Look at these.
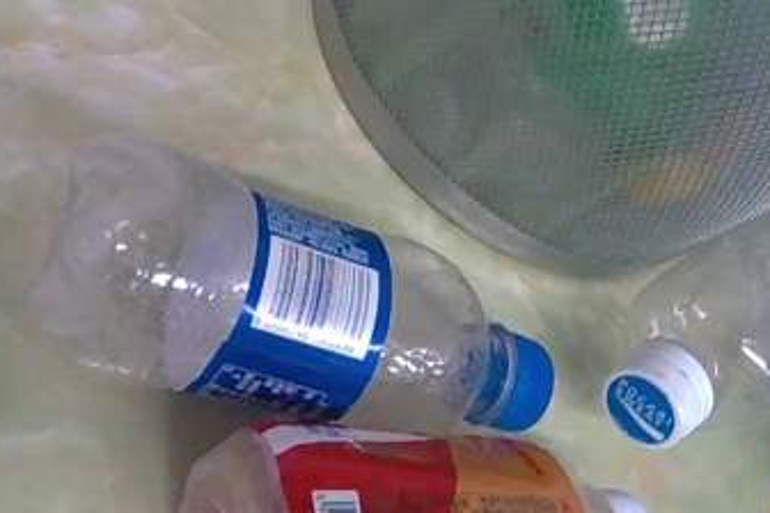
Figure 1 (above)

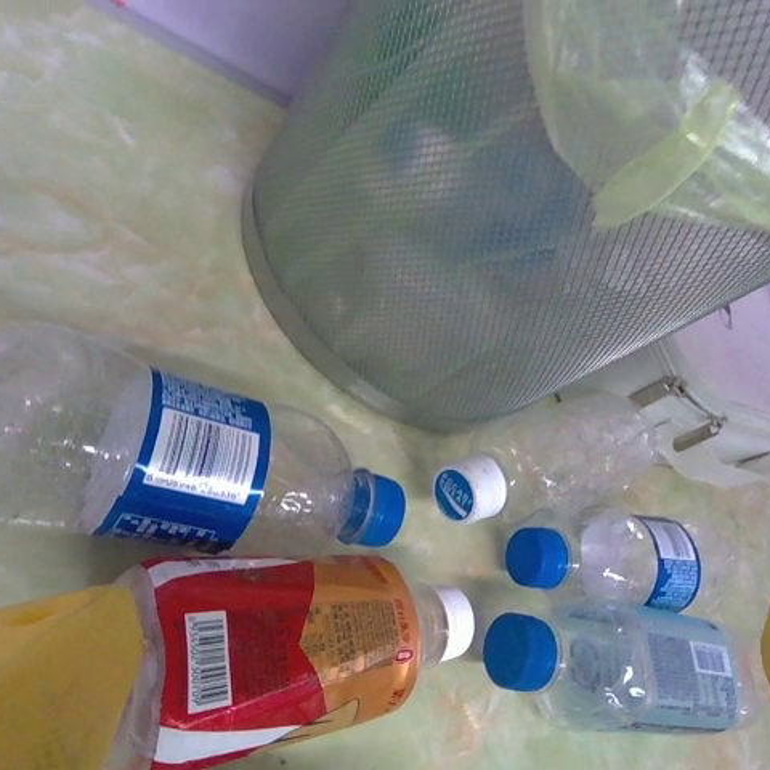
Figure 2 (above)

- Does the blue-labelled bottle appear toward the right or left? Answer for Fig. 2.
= left
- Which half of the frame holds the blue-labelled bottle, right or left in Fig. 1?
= left
